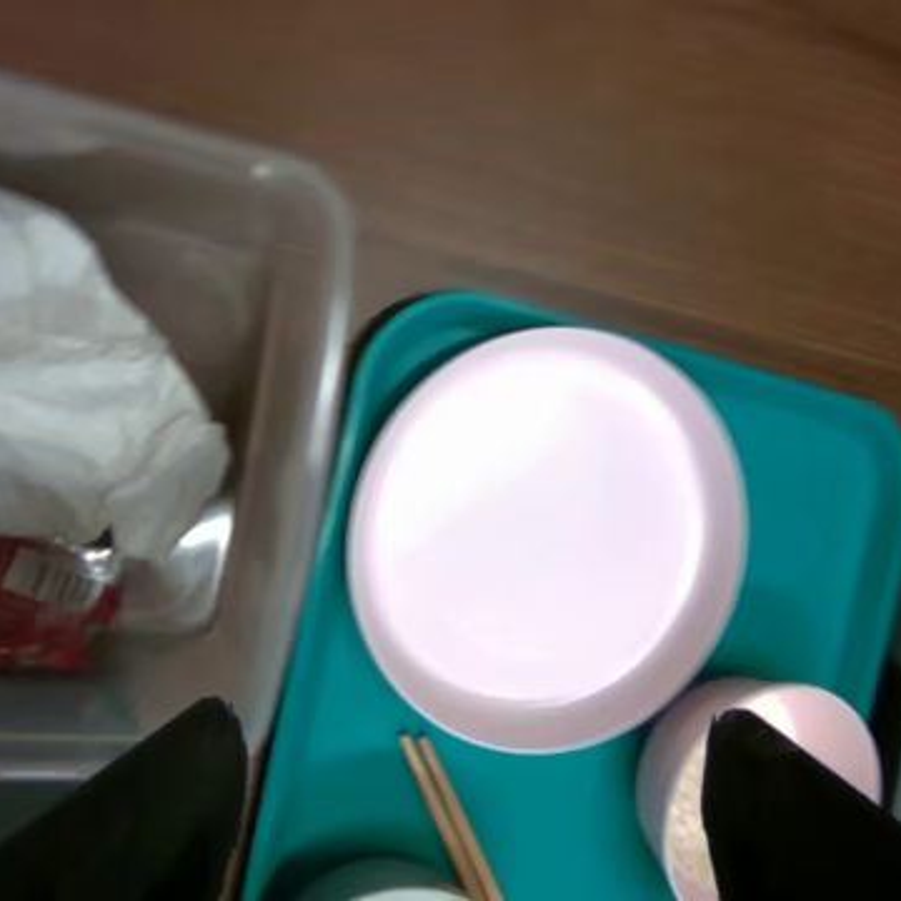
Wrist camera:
Q: how far are the fingertips from the red wrapper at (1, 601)?
Options: 256 millimeters | 755 millimeters | 440 millimeters
-> 256 millimeters
Determine if the end effector, advanced 300 millimeters along its pointing direction, would still be short of the thin wooden chopstick at (456, 812).
Options: Yes | No
-> No
alignment move for the thin wooden chopstick at (456, 812)?
Options: left by 9 millimeters and up by 233 millimeters | left by 9 millimeters and down by 233 millimeters
-> left by 9 millimeters and down by 233 millimeters
